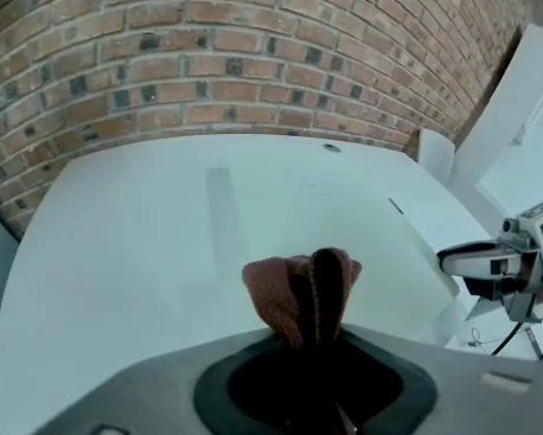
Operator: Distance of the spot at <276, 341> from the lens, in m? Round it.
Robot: 0.07 metres
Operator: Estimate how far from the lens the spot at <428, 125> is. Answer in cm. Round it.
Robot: 64 centimetres
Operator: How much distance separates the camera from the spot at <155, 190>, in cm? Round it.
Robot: 29 centimetres
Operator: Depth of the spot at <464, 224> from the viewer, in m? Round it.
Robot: 0.36 metres
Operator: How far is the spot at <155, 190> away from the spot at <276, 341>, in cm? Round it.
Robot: 32 centimetres
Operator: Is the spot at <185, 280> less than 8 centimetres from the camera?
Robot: no
